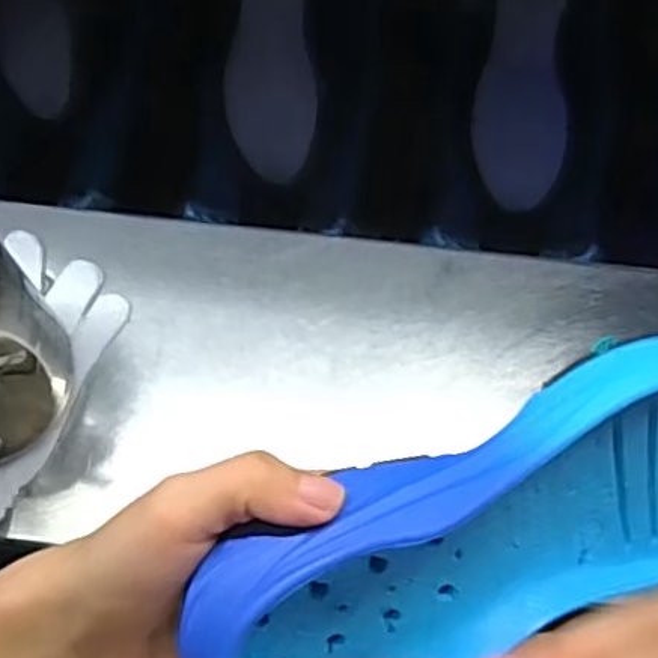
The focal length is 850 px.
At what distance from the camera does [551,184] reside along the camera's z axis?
67.4 centimetres

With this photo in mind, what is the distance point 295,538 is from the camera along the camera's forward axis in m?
0.237

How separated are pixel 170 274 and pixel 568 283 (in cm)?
27.8

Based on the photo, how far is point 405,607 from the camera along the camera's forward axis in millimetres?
264

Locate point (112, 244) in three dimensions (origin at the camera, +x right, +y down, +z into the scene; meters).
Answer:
(-0.154, -0.057, 0.627)

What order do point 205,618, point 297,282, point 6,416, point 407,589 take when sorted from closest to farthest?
point 205,618, point 407,589, point 6,416, point 297,282

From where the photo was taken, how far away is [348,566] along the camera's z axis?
0.253 m

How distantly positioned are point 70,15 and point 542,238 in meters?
0.420

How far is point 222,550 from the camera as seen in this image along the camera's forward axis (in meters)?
0.241

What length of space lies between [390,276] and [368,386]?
0.277ft

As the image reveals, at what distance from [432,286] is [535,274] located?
0.238 feet

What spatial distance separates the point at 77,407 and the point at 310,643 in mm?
354

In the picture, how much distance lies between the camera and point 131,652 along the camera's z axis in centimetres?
26.7

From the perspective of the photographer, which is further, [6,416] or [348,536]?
[6,416]

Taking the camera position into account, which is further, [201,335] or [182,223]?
[182,223]

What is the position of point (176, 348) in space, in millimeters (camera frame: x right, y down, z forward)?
(-102, 16, 584)

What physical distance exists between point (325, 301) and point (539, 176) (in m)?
0.210

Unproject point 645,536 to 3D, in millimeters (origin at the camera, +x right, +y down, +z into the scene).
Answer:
(113, 75, 294)

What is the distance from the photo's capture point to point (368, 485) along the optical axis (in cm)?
25.2

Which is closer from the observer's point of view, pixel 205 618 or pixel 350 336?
pixel 205 618

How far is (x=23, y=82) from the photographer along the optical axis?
0.725 metres

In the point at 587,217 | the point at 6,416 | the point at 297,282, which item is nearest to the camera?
the point at 6,416

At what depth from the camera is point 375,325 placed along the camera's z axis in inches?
23.01
